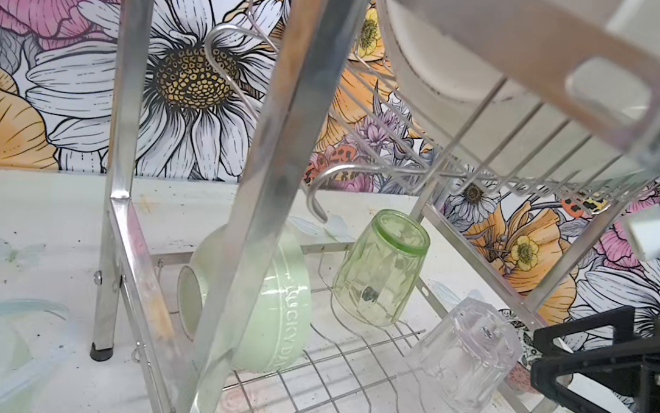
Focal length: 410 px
Give the 3D distance separating the spot at <47, 251> and the spot at <639, 143>.
473 mm
Which is further off, the spot at <639, 143> or the spot at <11, 43>?
The spot at <11, 43>
What's the z-distance of the spot at <47, 251> from the camera?
410 mm
Estimate how far from the lens the spot at <530, 281> is.
776 mm
